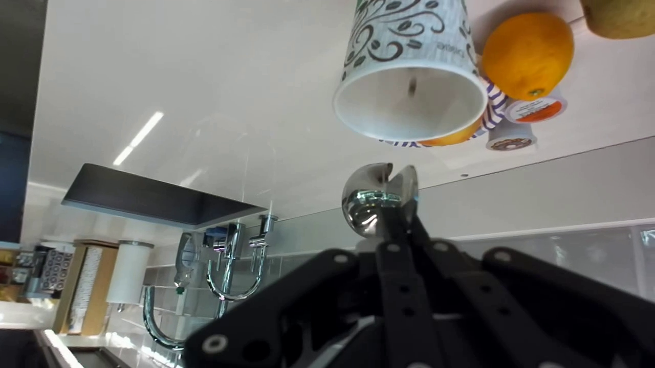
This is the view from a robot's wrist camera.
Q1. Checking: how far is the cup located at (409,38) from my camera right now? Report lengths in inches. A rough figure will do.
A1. It's 7 inches away.

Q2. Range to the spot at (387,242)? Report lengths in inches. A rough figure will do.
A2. Estimated at 5 inches.

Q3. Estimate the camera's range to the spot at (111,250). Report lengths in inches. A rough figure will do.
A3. Approximately 59 inches.

